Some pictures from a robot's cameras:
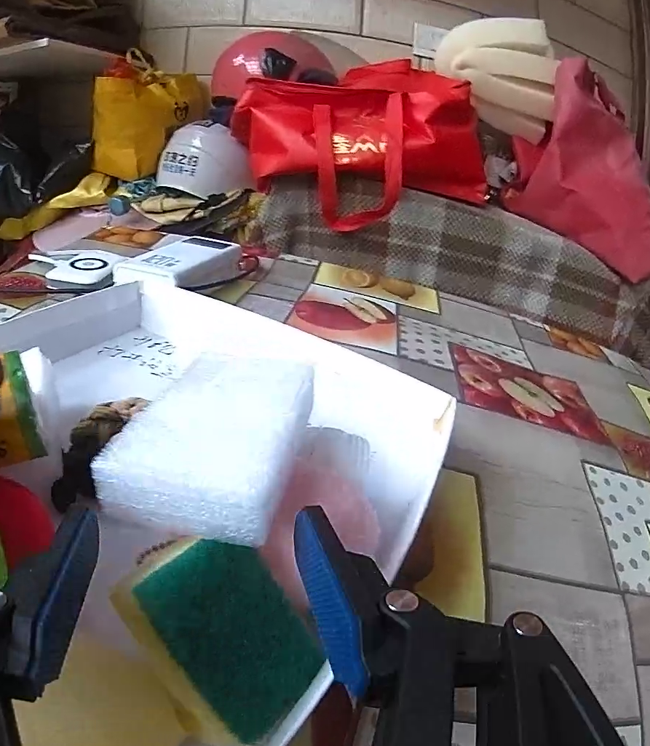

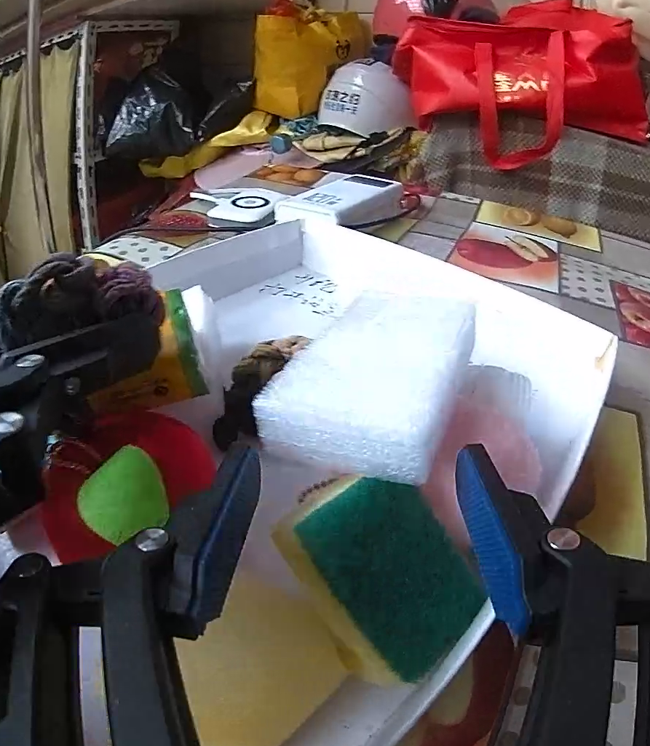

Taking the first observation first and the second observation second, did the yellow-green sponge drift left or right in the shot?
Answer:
right
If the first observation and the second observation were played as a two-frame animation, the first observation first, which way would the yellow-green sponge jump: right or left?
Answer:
right
